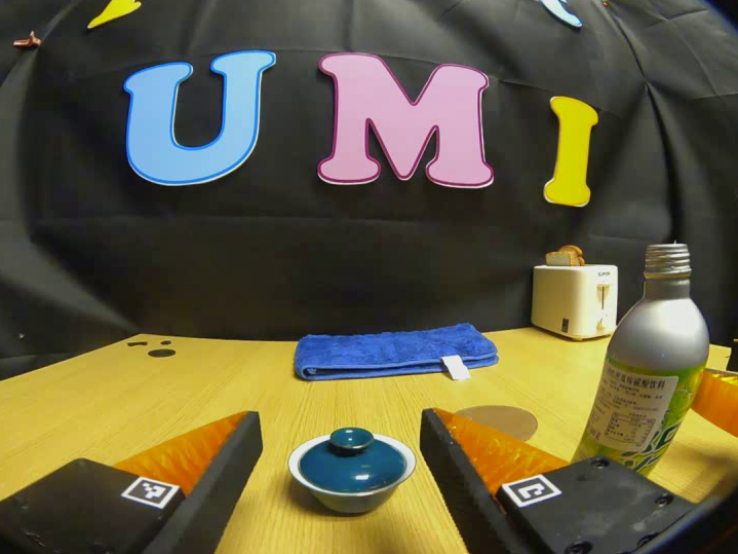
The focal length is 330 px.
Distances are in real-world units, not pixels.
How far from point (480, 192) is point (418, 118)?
0.716ft

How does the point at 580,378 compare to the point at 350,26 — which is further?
the point at 350,26

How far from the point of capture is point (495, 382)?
0.429m

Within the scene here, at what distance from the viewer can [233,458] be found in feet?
0.326

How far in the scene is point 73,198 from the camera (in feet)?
1.556

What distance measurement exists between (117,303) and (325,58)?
746mm

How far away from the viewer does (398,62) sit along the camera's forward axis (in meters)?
0.536

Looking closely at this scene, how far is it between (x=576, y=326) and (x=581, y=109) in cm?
58.5

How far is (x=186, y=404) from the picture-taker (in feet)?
1.105

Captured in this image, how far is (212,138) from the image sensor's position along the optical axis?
51.7 cm

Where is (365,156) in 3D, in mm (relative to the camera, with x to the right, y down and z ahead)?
(-2, -259, 587)

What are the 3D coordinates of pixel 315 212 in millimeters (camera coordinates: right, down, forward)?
(-100, -140, 607)

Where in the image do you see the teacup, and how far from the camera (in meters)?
(352,486), 0.148 meters

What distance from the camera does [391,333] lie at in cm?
66.7

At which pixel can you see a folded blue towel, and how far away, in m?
[395, 351], 0.545 m

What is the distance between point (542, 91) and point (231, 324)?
0.939 metres

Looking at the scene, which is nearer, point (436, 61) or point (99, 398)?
point (99, 398)

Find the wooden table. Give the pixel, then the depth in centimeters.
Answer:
(93,402), 27.2 centimeters

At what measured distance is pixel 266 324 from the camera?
0.660 metres

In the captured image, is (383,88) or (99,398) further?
(383,88)
